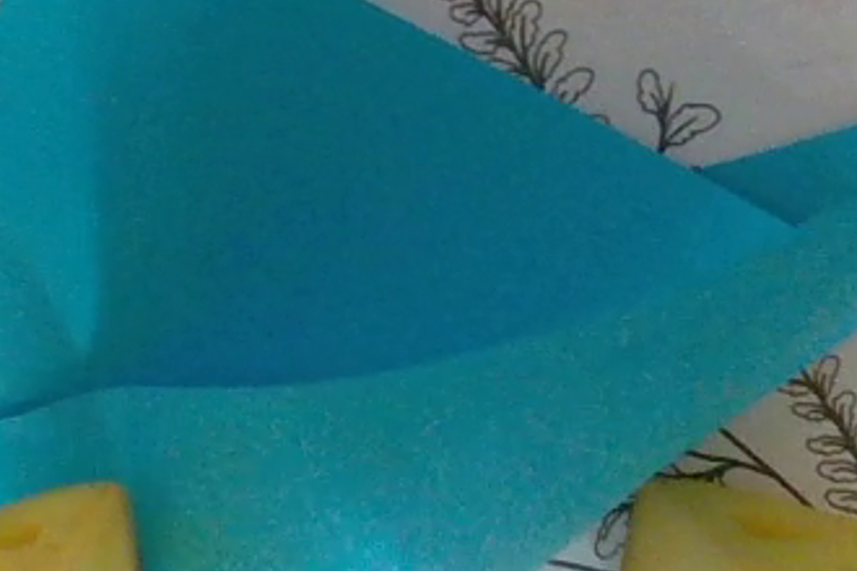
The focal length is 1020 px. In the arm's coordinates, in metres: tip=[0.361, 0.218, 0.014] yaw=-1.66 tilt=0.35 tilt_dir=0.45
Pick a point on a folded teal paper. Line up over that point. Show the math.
Folded teal paper: at (320, 382)
Where the gripper would land: (391, 530)
Offset right in the picture ≈ -0.005 m
Offset up in the picture ≈ 0.015 m
Picture right, in the arm's axes = (cos(yaw), sin(yaw)) = (cos(-1.66), sin(-1.66)) = (-0.089, -0.996)
Picture up, in the arm's axes = (-sin(yaw), cos(yaw)) = (0.996, -0.089)
Move = offset right · picture right + offset up · picture up = -0.005 · (-0.089, -0.996) + 0.015 · (0.996, -0.089) = (0.015, 0.004) m
New position = tip + move = (0.361, 0.218) + (0.015, 0.004) = (0.376, 0.222) m
Distance to move = √(0.015² + 0.004²) = 0.016 m
Lined up before moving (within 0.02 m)? 0.016 < 0.02, so yes
